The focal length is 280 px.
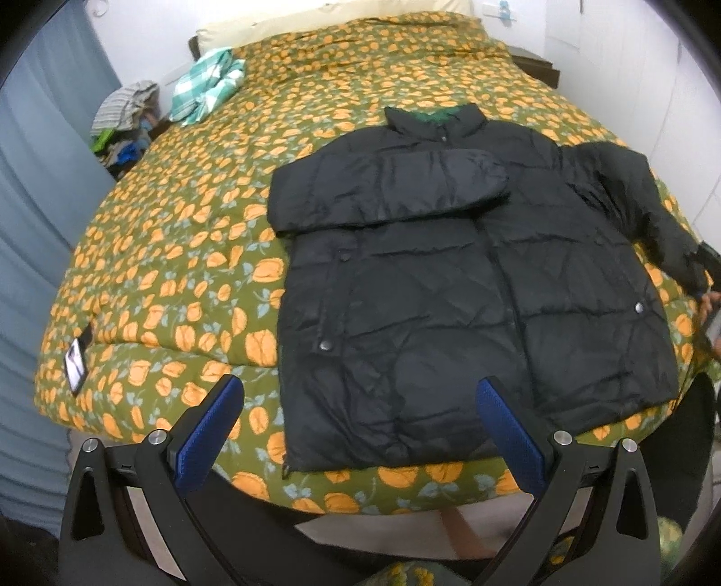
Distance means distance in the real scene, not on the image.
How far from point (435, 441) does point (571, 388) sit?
143 millimetres

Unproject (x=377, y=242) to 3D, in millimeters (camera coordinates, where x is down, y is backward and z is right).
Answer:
(-71, -342, 25)

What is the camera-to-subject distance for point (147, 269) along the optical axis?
43.4 centimetres

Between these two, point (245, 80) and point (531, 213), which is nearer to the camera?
point (531, 213)

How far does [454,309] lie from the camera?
271 millimetres

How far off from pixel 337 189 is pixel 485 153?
0.781 feet

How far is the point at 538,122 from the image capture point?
472mm

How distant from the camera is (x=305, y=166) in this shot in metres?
0.446

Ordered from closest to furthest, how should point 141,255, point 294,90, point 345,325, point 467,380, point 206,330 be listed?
point 467,380
point 345,325
point 206,330
point 141,255
point 294,90

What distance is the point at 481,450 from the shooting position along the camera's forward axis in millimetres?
202

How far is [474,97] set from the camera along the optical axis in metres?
0.585

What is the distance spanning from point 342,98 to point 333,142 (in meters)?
0.392

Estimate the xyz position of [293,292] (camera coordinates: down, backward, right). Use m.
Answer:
(-0.008, -0.330, -0.078)

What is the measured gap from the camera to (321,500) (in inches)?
8.97

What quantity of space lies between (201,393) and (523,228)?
0.463m

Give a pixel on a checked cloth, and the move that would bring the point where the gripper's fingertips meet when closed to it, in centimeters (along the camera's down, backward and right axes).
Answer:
(207, 86), offset (-111.6, -80.9, -76.2)

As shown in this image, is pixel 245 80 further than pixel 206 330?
Yes

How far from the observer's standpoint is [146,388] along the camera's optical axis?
284 mm
